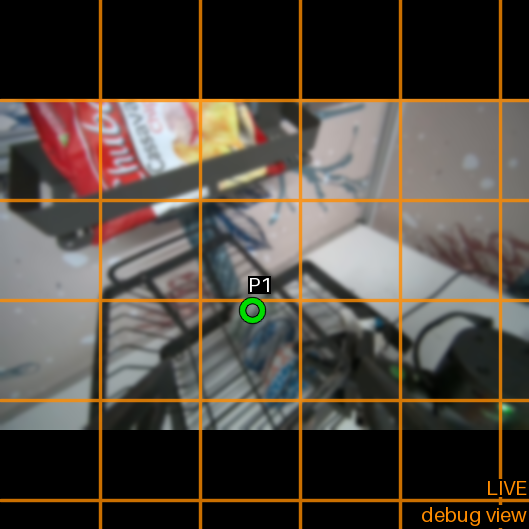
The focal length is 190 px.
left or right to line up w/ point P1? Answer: left
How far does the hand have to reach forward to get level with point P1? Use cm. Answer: 23.8
